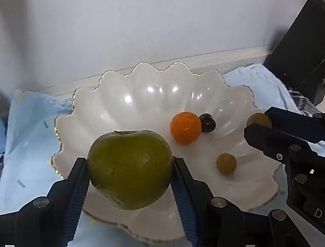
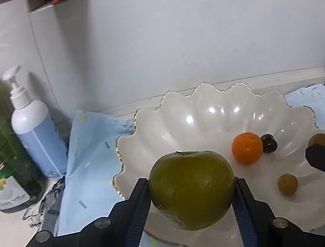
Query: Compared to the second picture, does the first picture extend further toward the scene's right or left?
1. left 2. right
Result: 2
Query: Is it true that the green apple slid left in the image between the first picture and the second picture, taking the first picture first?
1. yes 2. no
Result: 2
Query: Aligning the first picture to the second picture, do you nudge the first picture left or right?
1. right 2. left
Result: 1
